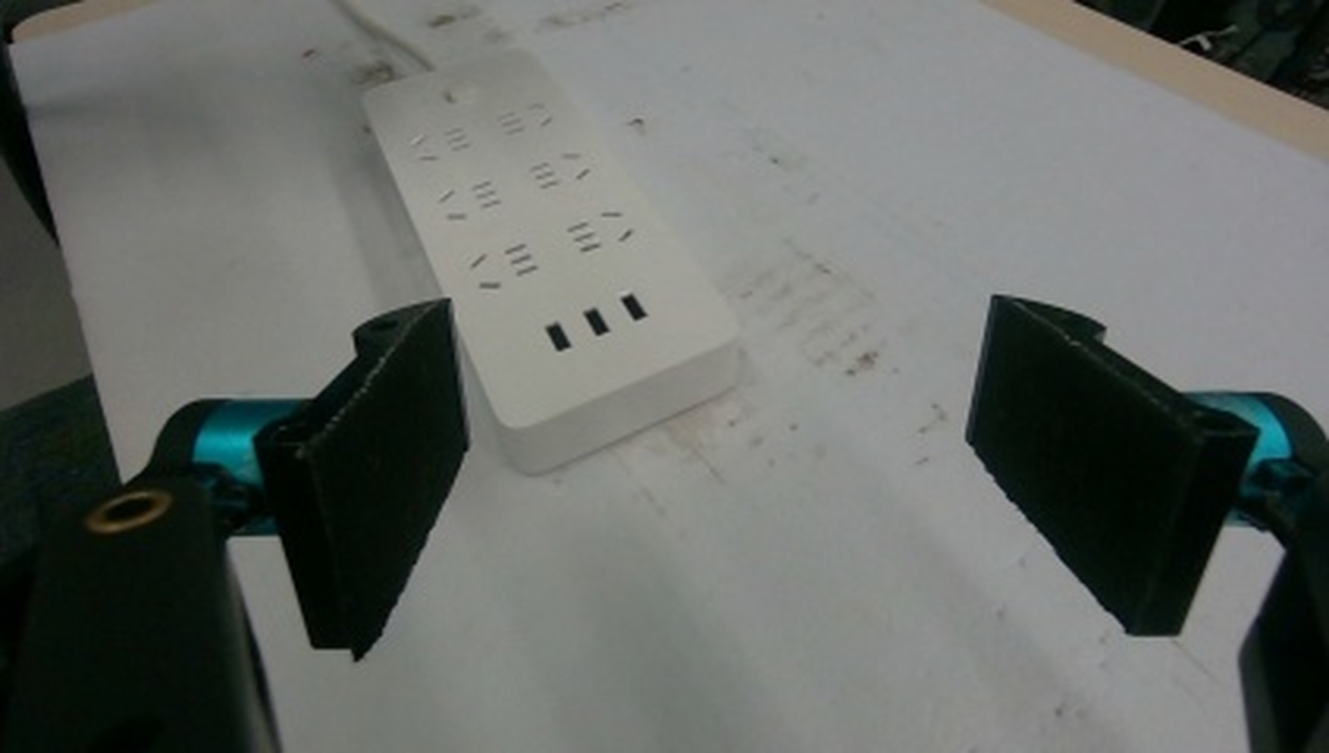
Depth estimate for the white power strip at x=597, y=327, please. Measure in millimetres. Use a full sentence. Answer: The white power strip at x=597, y=327 has a depth from the camera of 229 millimetres.
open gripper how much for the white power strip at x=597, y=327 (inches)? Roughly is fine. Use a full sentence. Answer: The white power strip at x=597, y=327 has a width of 3 inches.
